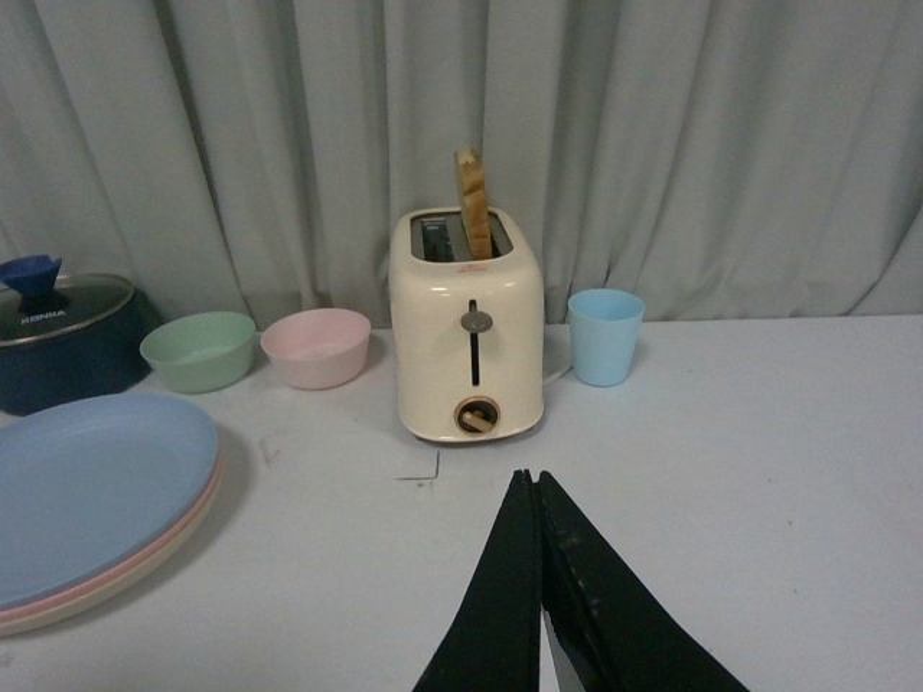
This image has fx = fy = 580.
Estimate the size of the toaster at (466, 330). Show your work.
Real size ~ 18.9 cm
Endpoints: (466, 237), (466, 441)
Apparent size = 441 - 237 = 204 px
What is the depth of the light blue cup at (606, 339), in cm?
62.2
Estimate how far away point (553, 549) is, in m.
0.08
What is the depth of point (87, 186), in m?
0.60
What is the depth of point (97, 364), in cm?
58.2
